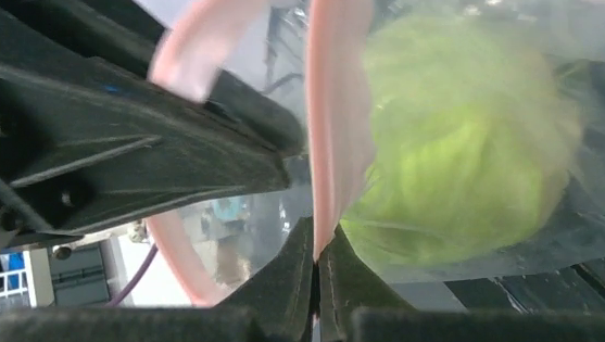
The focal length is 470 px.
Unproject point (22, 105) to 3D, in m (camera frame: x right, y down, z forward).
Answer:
(-0.078, -0.018, 0.134)

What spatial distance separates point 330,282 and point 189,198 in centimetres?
6.7

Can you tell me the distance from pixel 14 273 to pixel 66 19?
289.3 centimetres

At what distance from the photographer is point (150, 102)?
4.81 inches

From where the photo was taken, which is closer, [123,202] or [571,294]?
[123,202]

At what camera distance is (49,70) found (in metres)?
0.116

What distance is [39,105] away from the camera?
13.2 cm

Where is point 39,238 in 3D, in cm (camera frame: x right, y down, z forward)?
(-8.9, 2.3, 16.4)

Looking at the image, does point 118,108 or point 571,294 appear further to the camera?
point 571,294

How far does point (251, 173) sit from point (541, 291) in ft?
1.156

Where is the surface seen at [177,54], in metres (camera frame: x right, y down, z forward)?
(-0.034, -0.032, 0.130)

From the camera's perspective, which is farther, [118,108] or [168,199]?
[168,199]

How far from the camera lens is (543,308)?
0.390 meters

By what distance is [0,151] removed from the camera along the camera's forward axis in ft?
0.443

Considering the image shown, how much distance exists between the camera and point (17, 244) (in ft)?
0.521

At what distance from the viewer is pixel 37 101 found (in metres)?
0.131

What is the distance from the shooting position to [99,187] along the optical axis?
155mm

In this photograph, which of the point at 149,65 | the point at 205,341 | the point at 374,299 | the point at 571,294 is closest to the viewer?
the point at 205,341

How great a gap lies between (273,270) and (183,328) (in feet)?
0.213

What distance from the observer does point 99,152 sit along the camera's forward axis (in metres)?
0.134

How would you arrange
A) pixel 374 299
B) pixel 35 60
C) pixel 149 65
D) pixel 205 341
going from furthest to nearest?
1. pixel 149 65
2. pixel 35 60
3. pixel 374 299
4. pixel 205 341

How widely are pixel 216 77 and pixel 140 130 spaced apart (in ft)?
0.085
